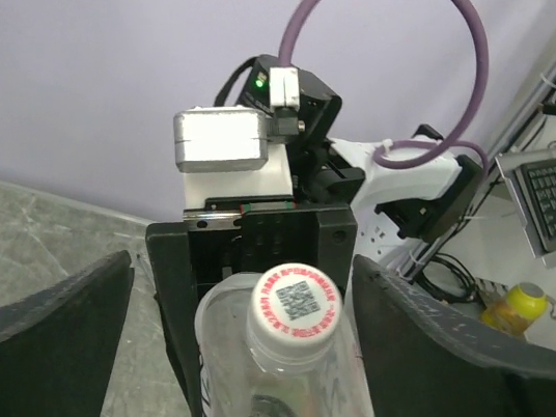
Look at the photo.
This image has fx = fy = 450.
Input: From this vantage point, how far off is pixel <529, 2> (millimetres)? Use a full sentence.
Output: In this image, the depth of pixel <529, 2> is roughly 669 mm.
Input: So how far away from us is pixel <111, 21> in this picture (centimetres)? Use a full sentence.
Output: Seen from the camera, pixel <111, 21> lies at a depth of 70.1 cm.
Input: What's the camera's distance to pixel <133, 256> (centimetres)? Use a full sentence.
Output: Pixel <133, 256> sits 83.7 cm from the camera.
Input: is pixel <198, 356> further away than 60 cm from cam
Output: No
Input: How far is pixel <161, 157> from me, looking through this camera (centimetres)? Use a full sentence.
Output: Along the camera's viewing axis, pixel <161, 157> is 86.2 cm out.
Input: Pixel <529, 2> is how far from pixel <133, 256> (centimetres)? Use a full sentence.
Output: The distance from pixel <133, 256> to pixel <529, 2> is 77.3 cm.
